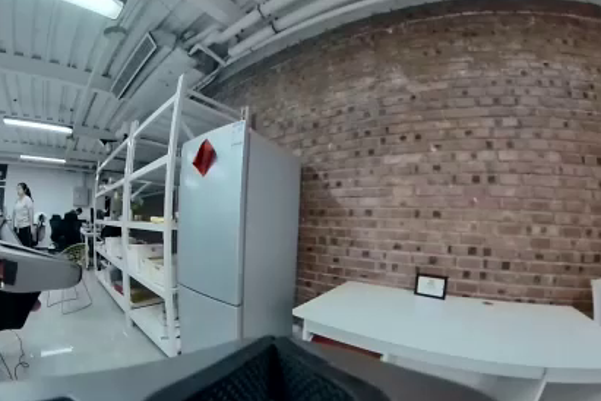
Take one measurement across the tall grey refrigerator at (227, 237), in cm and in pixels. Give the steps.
True size ≈ 68.7 cm
Edge pixels: (179, 236), (296, 239)
Size in the image = √((296 − 179)² + (239 − 236)²) = 117 px
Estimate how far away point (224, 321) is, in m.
1.02
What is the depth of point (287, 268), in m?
1.34
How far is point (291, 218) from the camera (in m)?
1.34
